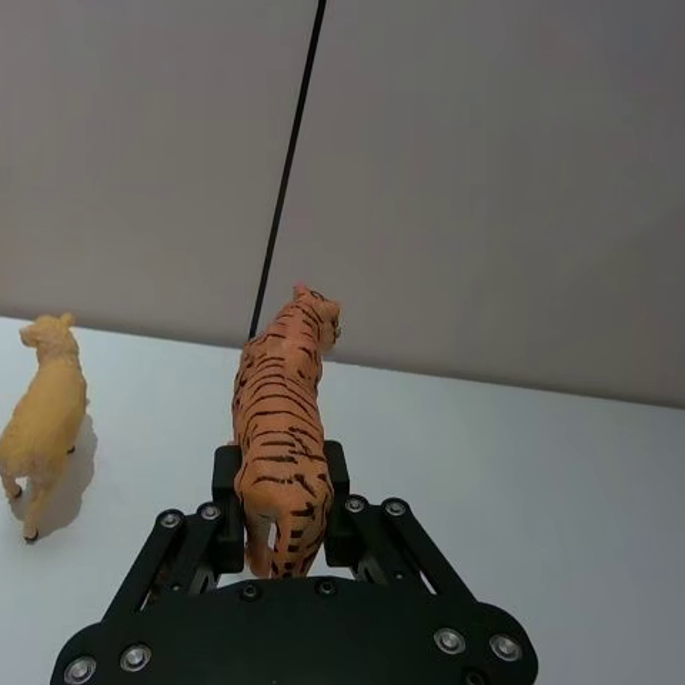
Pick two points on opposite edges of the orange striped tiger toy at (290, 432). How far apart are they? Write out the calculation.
Actual size ≈ 2.6 cm
Opposite edges: (233, 430), (325, 434)
Size in the image = sqrt((325 - 233)^2 + (434 - 430)^2) = 92 px
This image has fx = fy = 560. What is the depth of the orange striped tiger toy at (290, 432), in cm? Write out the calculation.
Distance = focal length * actual size / size in the image = 560 * 2.6 / 92 = 15.8 cm
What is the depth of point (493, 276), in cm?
41.3
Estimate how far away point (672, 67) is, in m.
0.338
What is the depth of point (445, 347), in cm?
44.5
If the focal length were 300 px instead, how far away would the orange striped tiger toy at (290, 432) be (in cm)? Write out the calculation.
Distance = focal length * actual size / size in the image = 300 * 2.6 / 92 = 8.5 cm
